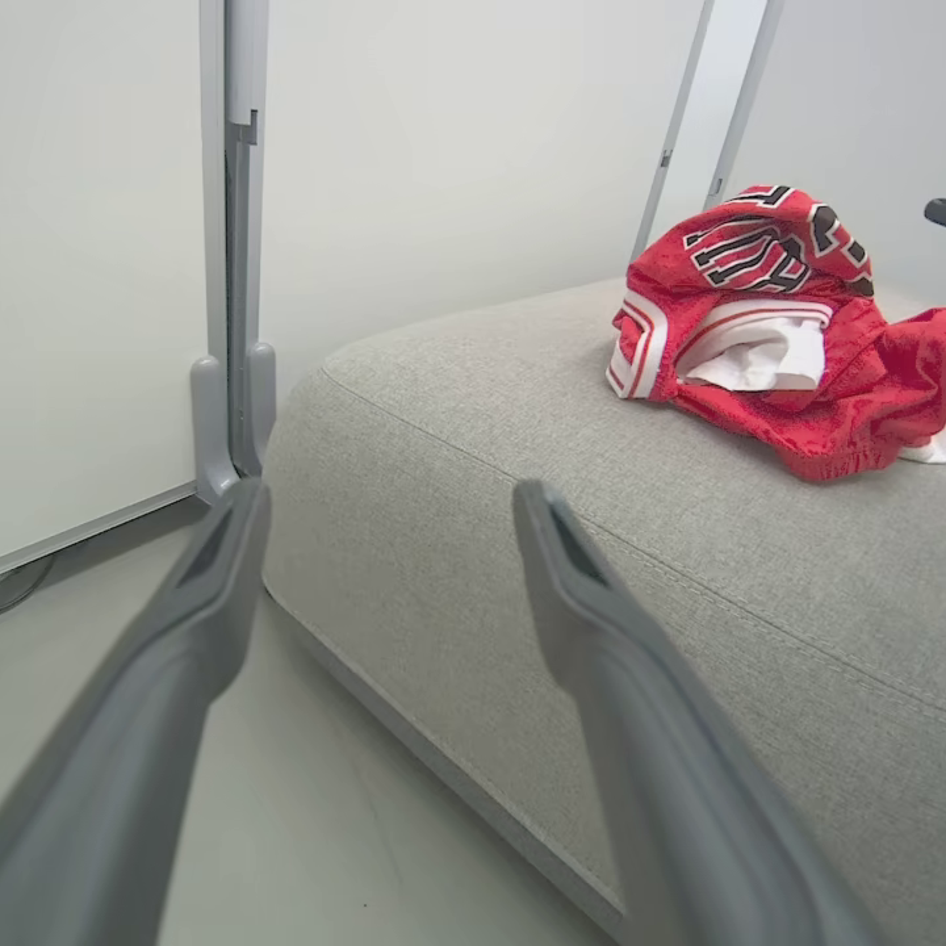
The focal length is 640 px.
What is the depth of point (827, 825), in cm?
28.3
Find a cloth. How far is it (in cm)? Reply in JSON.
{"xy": [765, 254], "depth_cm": 39.9}
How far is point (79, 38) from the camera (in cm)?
51.3
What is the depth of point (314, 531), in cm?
51.3
